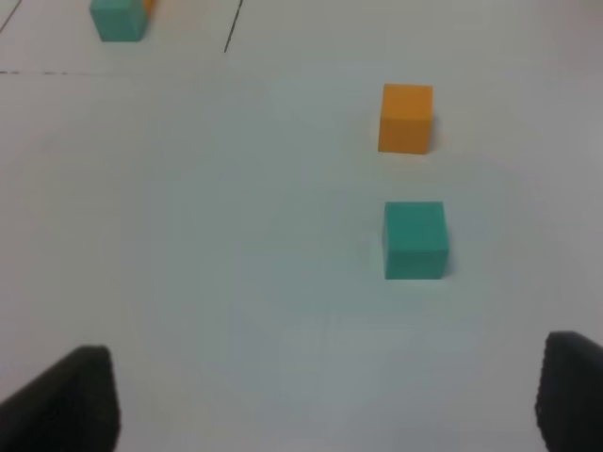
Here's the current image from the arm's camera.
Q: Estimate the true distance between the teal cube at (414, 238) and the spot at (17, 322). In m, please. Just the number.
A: 0.268
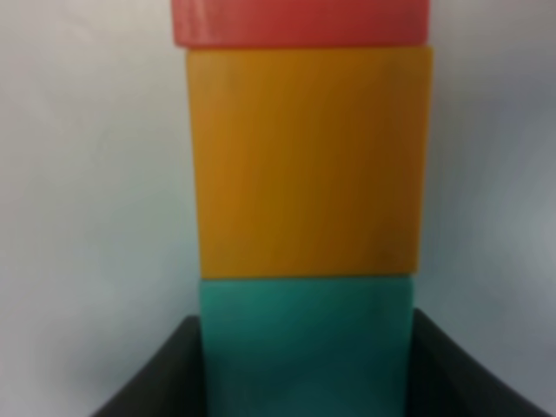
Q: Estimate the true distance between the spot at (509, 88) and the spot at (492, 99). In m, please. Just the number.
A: 0.004
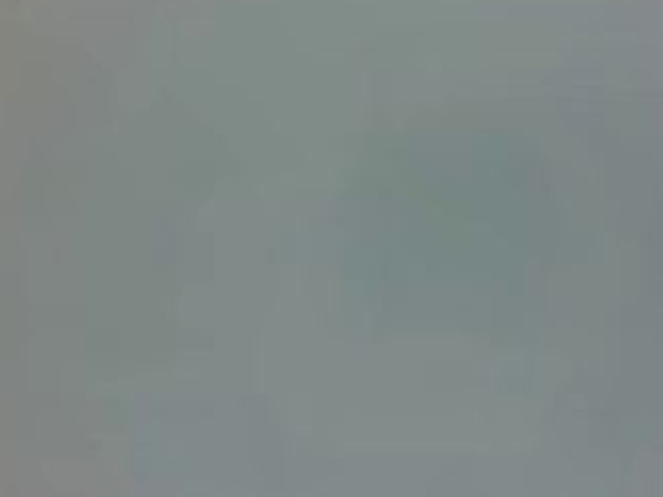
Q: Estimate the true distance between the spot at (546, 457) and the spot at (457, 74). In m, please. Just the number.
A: 0.177
